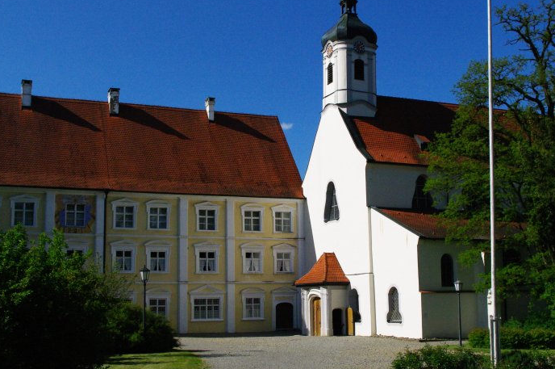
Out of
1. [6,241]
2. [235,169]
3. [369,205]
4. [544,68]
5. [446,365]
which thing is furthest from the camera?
[235,169]

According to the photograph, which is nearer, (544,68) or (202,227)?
(544,68)

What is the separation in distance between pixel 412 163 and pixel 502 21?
9.45m

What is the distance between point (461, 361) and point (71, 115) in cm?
3193

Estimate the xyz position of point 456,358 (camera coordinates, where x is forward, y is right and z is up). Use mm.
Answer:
(16219, 4012, -3894)

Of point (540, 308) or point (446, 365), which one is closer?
point (446, 365)

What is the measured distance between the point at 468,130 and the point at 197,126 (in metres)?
18.6

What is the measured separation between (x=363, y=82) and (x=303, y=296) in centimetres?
1240

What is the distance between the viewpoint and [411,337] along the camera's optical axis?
32454 mm

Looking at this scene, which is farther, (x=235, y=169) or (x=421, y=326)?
(x=235, y=169)

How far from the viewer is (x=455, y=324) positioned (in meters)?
32.9

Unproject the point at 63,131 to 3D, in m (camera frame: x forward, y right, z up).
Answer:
(41.30, -12.03, 2.99)

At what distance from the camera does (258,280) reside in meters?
41.7

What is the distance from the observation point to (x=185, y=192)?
40.7 metres

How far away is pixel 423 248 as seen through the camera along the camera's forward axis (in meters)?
33.1

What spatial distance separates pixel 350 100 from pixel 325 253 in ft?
28.2

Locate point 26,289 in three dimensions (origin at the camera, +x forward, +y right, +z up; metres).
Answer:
(12.67, -4.34, -1.81)

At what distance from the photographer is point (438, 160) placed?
3317 centimetres

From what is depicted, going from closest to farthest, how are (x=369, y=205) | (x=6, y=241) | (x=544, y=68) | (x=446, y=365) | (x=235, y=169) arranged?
(x=6, y=241) < (x=446, y=365) < (x=544, y=68) < (x=369, y=205) < (x=235, y=169)

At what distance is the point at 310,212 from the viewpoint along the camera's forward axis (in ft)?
139

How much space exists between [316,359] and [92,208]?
20377 millimetres

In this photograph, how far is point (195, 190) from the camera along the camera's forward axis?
135 feet

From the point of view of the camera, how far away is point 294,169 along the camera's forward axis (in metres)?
44.7
